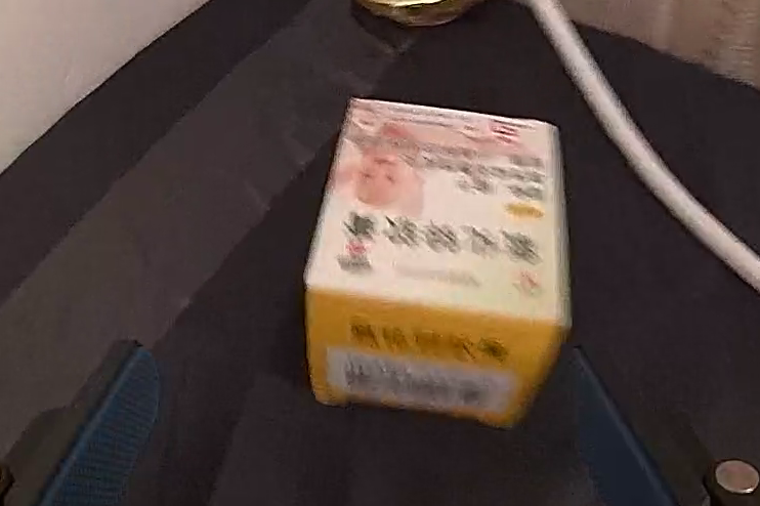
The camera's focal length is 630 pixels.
Query: Quick check: width of the cardboard box at pixel <436, 291> in cm?
Result: 4.4
